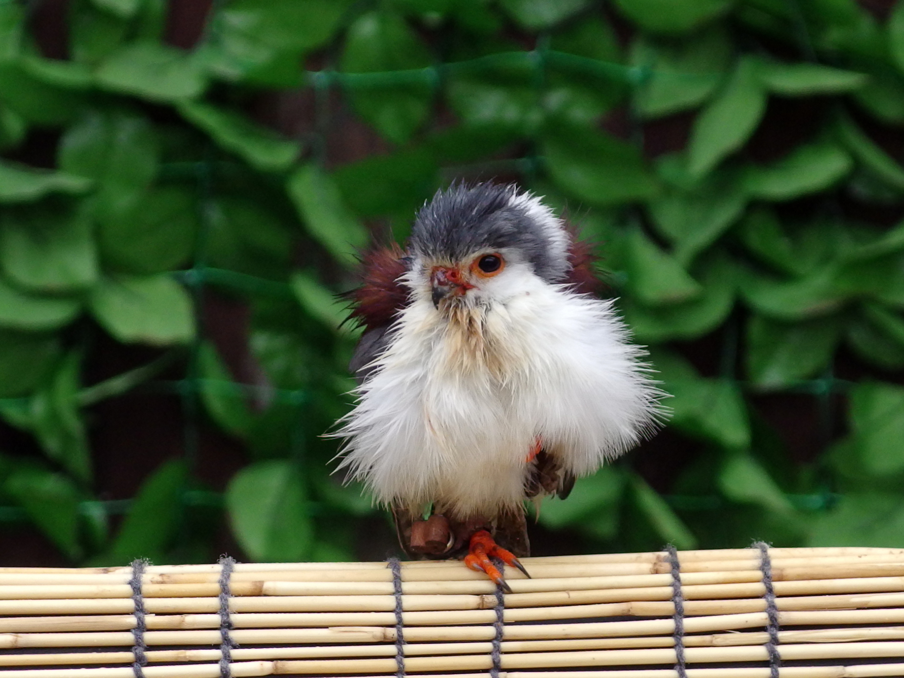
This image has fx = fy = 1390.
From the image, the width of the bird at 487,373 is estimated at 11.4 cm.
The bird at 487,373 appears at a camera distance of 50.2 cm.
